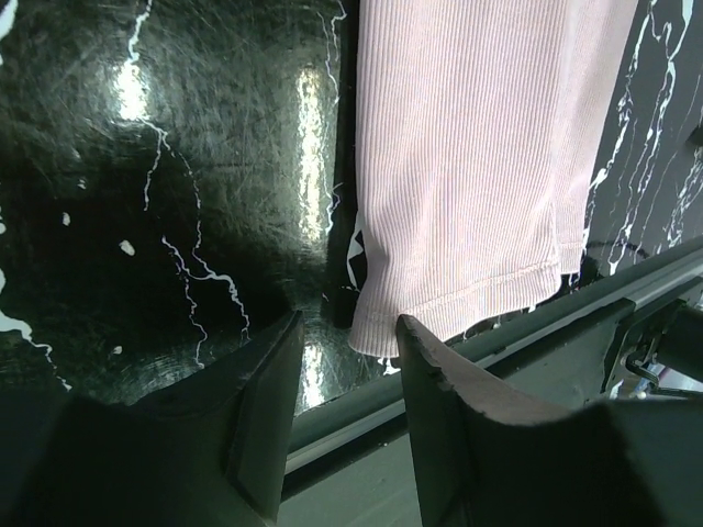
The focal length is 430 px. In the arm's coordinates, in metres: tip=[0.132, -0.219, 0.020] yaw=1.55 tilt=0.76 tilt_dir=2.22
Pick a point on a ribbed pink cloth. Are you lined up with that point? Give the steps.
Ribbed pink cloth: at (484, 93)
Where the gripper would land if lowered vertically: (326, 307)
Gap right in the picture ≈ 0.064 m
Gap up in the picture ≈ 0.073 m
Picture right, in the arm's axes = (cos(yaw), sin(yaw)) = (cos(1.55), sin(1.55)) = (0.021, 1.000)
Picture up, in the arm's axes = (-sin(yaw), cos(yaw)) = (-1.000, 0.021)
Move = gap right × picture right + gap up × picture up = 0.064 × (0.021, 1.000) + 0.073 × (-1.000, 0.021) = (-0.072, 0.066) m
Goal = tip + move = (0.132, -0.219) + (-0.072, 0.066) = (0.060, -0.153) m
Length of the move = √((-0.072)² + 0.066²) = 0.098 m
Lined up (within 0.02 m)? 0.098 ≥ 0.02, so no
